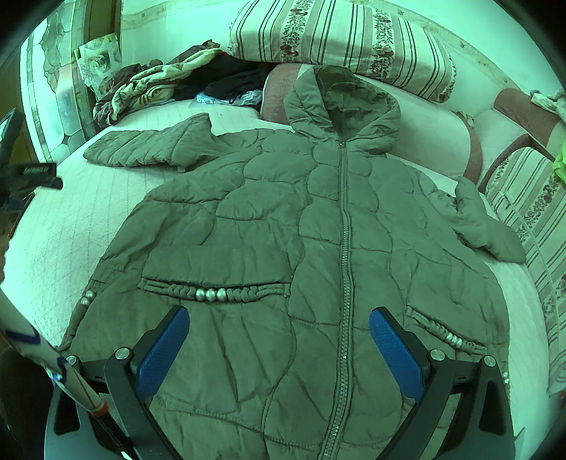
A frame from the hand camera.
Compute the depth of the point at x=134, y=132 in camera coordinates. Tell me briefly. 42.3 cm from the camera.
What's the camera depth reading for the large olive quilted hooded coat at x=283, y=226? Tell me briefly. 24.2 cm.
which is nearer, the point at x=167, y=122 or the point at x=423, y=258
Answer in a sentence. That's the point at x=423, y=258.
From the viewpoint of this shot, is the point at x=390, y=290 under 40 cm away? Yes
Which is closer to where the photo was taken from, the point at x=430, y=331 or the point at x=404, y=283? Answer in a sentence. I'd say the point at x=430, y=331.
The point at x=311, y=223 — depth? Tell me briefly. 25.8 cm from the camera.
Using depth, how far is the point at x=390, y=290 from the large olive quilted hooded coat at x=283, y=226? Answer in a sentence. It's about 13.4 cm.
